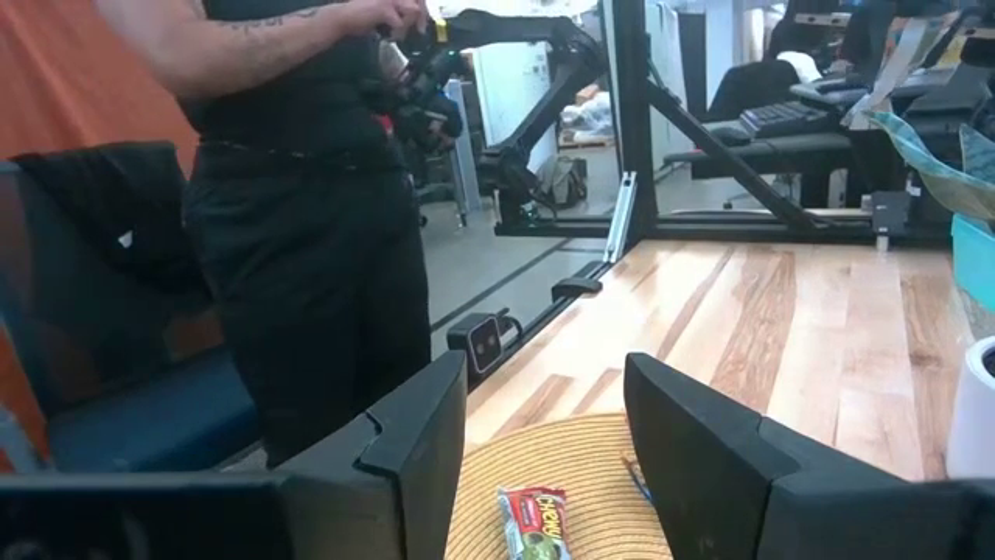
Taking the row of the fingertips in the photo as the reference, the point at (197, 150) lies above it.
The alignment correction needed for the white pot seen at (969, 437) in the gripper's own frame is 24.3 cm to the right and 11.6 cm down.
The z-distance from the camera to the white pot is 27.0 cm.
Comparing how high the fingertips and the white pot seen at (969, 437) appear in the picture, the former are higher.
